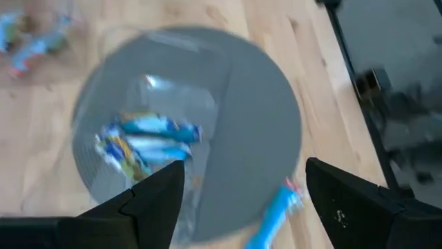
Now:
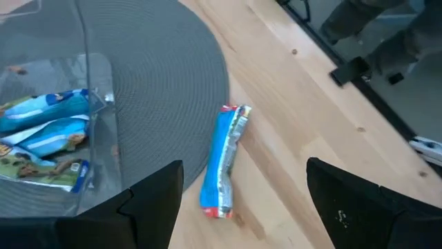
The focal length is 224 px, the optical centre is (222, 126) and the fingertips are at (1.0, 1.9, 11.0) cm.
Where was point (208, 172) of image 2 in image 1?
[259, 233]
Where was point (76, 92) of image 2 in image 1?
[189, 128]
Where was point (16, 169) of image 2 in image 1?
[133, 173]
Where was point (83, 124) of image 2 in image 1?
[184, 154]
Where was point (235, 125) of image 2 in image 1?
[293, 205]
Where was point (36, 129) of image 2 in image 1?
[151, 143]
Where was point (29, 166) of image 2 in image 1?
[139, 170]
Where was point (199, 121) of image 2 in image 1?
[264, 183]
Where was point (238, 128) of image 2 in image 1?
[294, 208]
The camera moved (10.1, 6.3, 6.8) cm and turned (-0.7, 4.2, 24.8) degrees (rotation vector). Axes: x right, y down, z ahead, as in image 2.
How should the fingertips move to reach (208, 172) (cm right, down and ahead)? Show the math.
In image 1: (259, 233)
Lens distortion: small
Corrected for the turn = (259, 233) rotated by (0.7, -4.2, -24.8) degrees = (282, 207)
Disparity in x = 282 - 208 = 74 px
Pixels from centre = 282 - 222 = 60 px
Depth = (focal length · move right - pixels from centre · move ahead) / disparity = (224 · 10.1 - 60 · 6.8) / 74 = (2262.4 - 408) / 74 = 1854.4 / 74 = 25.1 cm
Right of the camera = (x - centre x) · depth / focal length = (208 - 222) · 25.1 / 224 = -1.6 cm
Down from the camera = (y - centre y) · depth / focal length = (172 - 126) · 25.1 / 224 = 5.2 cm
From the fingertips = (right, down, depth) - fingertips = (-1.6, 5.2, 25.1) - (1.0, 1.9, 11.0) = (-2.6, 3.3, 14.1) cm
Would the fingertips close on that exact spot? no
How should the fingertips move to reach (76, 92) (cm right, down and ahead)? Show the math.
In image 1: (189, 128)
Lens distortion: small
Corrected for the turn = (189, 128) rotated by (0.7, -4.2, -24.8) degrees = (176, 143)
Disparity in x = 176 - 76 = 100 px
Pixels from centre = 176 - 222 = -46 px
Depth = (focal length · move right - pixels from centre · move ahead) / disparity = (224 · 10.1 - (-46) · 6.8) / 100 = (2262.4 - (-312.8)) / 100 = 2575.2 / 100 = 25.8 cm
Right of the camera ≈ -17.1 cm
Down from the camera ≈ -4.0 cm
From the fingertips = (right, down, depth) - fingertips = (-17.1, -4.0, 25.8) - (1.0, 1.9, 11.0) = (-18.1, -5.9, 14.8) cm
Would the fingertips close on that exact spot? no
